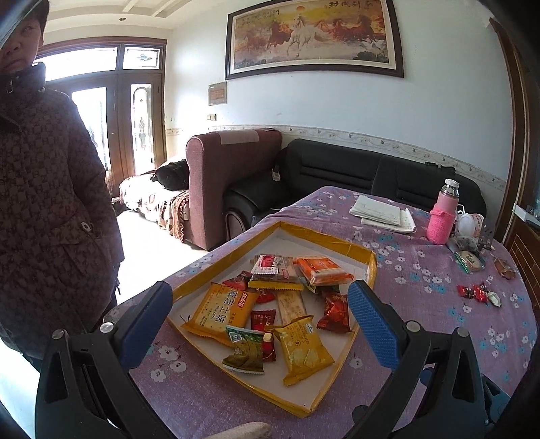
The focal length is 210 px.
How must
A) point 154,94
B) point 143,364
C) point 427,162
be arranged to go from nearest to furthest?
point 143,364
point 427,162
point 154,94

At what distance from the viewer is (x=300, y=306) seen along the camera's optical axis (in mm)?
286

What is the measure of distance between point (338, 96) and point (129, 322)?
6.647 ft

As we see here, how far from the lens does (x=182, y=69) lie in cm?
234.8

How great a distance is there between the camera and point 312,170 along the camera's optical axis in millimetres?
1674

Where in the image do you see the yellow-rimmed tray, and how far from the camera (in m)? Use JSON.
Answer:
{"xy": [366, 260], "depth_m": 0.371}

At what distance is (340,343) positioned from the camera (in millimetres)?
234

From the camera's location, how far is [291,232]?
0.458 metres

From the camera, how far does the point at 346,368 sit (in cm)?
19.9

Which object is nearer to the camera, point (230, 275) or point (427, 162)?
point (230, 275)

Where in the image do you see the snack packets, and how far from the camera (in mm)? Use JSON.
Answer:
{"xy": [263, 320], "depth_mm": 267}

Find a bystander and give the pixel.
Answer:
[47,188]

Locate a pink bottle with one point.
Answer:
(442,220)

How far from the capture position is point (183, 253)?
1648 millimetres

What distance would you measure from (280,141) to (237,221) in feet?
3.233

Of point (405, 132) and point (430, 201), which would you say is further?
point (405, 132)

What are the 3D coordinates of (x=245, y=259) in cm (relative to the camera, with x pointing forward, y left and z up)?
(38.3, 2.7, -7.0)

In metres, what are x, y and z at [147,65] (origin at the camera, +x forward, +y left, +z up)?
(2.207, 1.760, 2.446)

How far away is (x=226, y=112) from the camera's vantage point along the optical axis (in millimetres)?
2263

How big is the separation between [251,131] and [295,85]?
71.4 cm

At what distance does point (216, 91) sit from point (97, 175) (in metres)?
2.382
